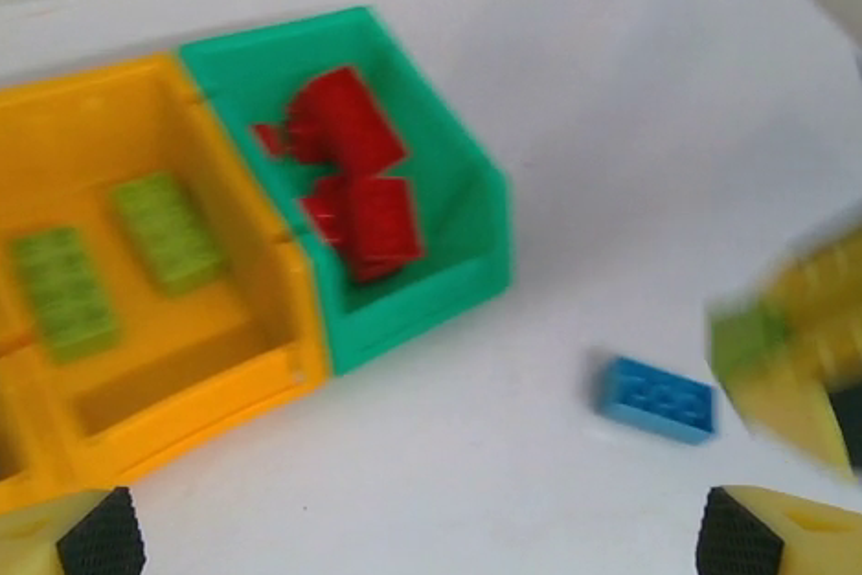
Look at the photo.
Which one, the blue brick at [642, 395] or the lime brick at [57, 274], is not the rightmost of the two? The lime brick.
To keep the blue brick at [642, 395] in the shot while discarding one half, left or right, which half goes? Left.
